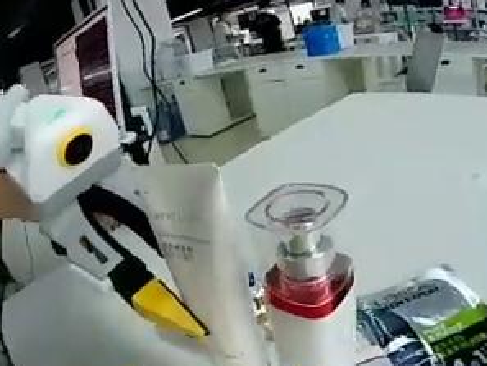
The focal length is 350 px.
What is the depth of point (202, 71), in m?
3.490
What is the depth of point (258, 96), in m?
3.079
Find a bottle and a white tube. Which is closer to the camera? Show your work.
Bottle: pixel (312, 276), depth ≈ 14.7 cm
White tube: pixel (202, 245), depth ≈ 17.3 cm
Comparison: 14.7 < 17.3
Closer: bottle
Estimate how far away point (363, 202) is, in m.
0.441
